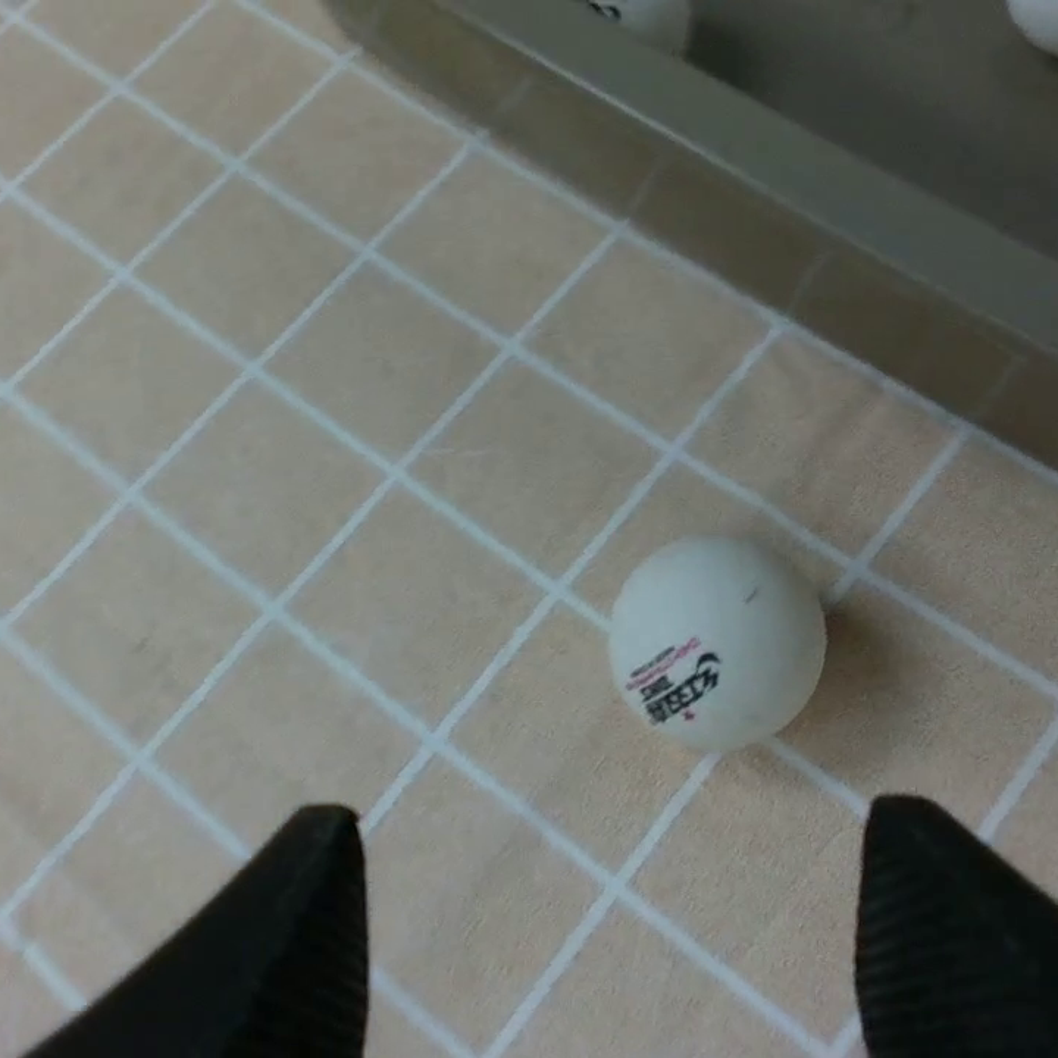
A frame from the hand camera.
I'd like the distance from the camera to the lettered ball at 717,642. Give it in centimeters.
23.4 centimeters
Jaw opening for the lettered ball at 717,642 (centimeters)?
4.0 centimeters
